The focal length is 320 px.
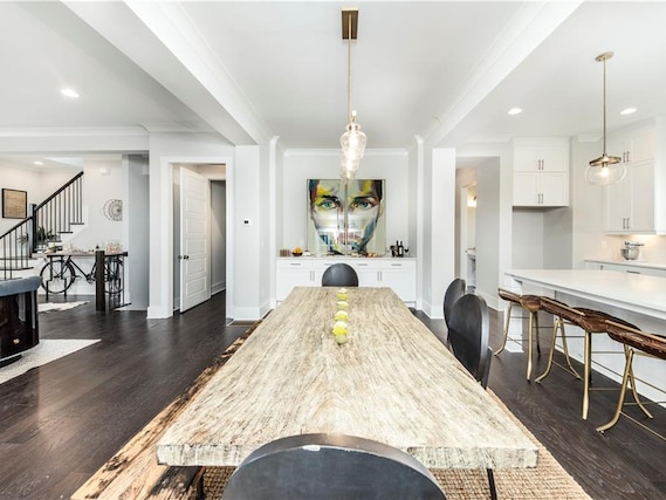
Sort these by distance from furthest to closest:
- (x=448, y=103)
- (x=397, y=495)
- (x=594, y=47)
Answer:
(x=448, y=103) → (x=594, y=47) → (x=397, y=495)

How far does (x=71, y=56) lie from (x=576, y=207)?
6493 millimetres

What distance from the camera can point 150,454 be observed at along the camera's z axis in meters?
1.11

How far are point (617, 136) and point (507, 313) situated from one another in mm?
3501

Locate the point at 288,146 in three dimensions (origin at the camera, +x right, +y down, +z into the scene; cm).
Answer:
(-76, -175, 547)

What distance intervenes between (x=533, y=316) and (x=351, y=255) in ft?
9.66

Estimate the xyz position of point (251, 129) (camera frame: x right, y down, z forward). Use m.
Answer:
(-0.99, -1.45, 3.86)

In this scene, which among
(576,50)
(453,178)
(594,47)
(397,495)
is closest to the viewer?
(397,495)

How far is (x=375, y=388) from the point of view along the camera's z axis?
1015 millimetres

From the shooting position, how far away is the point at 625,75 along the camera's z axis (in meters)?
3.11

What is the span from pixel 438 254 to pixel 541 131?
2374mm

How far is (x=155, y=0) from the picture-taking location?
190 cm

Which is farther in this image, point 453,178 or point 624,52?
point 453,178

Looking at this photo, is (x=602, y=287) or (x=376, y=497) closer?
(x=376, y=497)

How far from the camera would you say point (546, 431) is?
199 cm

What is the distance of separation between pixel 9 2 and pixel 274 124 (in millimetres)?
2609

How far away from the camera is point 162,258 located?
4548 millimetres

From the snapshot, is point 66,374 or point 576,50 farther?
point 66,374

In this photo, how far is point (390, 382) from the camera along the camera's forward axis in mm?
1061

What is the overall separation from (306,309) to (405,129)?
11.2 ft

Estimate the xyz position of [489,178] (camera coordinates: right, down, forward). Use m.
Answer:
(2.65, -1.21, 5.50)

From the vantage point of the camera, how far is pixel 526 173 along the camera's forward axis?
5.09m

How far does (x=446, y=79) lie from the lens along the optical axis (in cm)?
307
